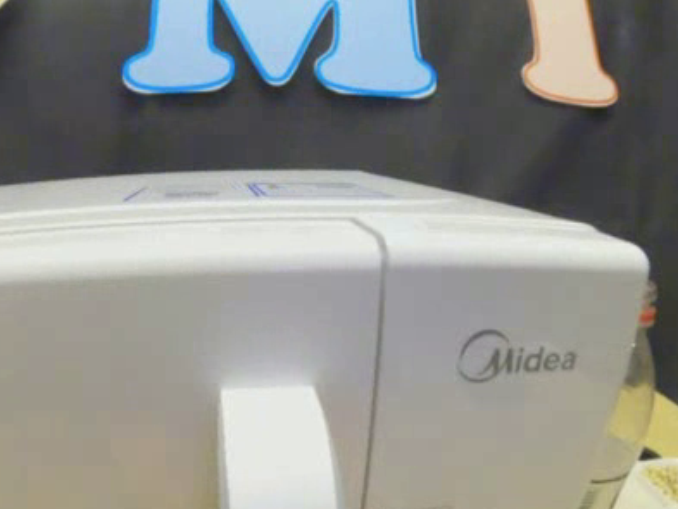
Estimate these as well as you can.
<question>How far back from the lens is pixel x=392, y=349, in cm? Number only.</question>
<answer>13.1</answer>
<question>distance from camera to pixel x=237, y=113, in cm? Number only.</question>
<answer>62.8</answer>
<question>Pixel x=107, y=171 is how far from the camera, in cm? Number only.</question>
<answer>58.4</answer>
